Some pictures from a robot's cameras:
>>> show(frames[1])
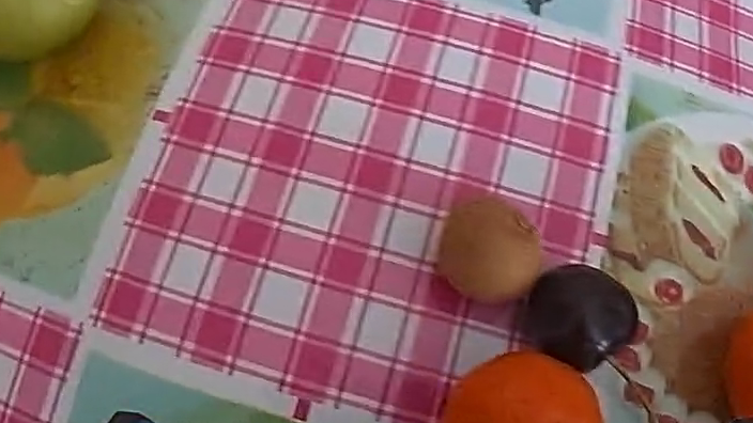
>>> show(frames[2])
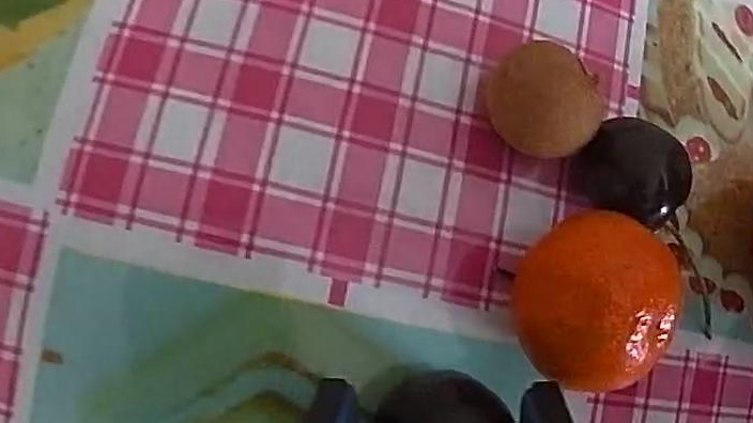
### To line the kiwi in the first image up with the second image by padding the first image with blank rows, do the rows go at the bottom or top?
bottom

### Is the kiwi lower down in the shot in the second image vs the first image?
no

